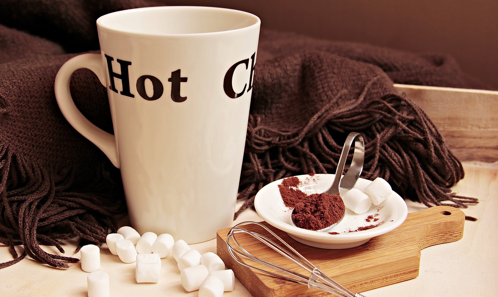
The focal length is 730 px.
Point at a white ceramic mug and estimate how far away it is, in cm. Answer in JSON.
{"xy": [172, 112], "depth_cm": 37.2}
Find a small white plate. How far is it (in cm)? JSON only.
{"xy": [345, 227], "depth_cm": 40.1}
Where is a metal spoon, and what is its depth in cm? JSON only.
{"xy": [350, 172], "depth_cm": 43.5}
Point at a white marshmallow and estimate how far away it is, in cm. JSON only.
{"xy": [378, 190], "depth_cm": 40.3}
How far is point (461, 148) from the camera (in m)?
0.512
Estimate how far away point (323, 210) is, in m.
0.389
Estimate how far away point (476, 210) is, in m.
0.448
